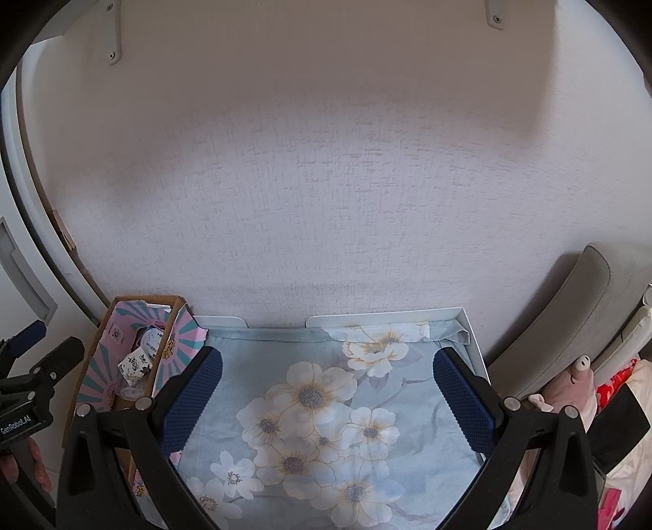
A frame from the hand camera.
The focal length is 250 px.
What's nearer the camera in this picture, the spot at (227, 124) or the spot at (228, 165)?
spot at (227, 124)
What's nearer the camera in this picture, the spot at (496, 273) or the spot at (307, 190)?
spot at (307, 190)
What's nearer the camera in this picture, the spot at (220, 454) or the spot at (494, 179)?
spot at (494, 179)
